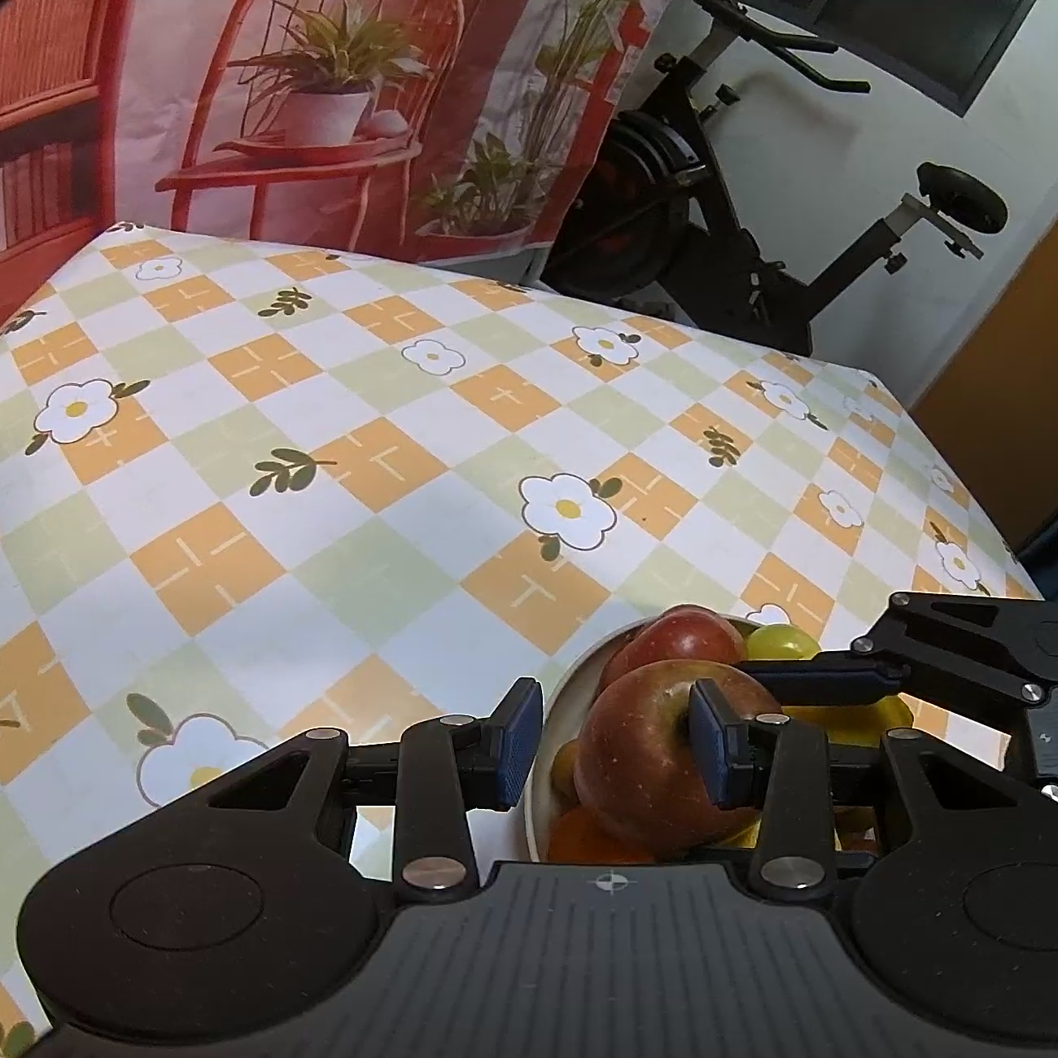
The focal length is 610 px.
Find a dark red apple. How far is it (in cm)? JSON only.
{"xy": [695, 633], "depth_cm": 22.6}
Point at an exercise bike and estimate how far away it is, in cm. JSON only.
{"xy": [627, 233], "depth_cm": 131.6}
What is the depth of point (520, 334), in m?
0.44
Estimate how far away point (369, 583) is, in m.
0.26
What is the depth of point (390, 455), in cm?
31.1
